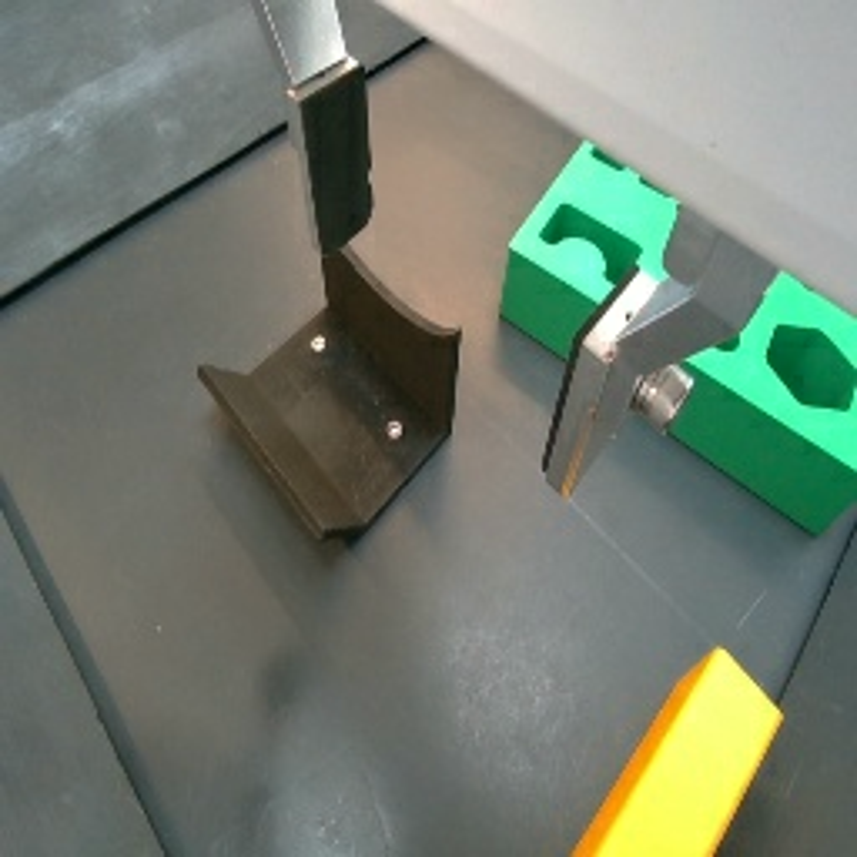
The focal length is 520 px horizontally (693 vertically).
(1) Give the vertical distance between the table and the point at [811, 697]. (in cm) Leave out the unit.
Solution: 1.7
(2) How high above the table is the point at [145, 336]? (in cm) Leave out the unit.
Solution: 0.0
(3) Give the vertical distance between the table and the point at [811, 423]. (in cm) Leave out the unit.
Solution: 4.9
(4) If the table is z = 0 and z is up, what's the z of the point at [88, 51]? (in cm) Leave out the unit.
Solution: 7.1
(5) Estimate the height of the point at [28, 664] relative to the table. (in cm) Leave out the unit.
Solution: 2.1
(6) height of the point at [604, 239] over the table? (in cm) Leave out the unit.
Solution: 4.0
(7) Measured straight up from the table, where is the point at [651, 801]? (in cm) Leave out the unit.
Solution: 4.9
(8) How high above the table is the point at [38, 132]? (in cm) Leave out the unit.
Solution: 5.3
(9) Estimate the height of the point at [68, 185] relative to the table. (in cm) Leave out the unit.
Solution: 3.0
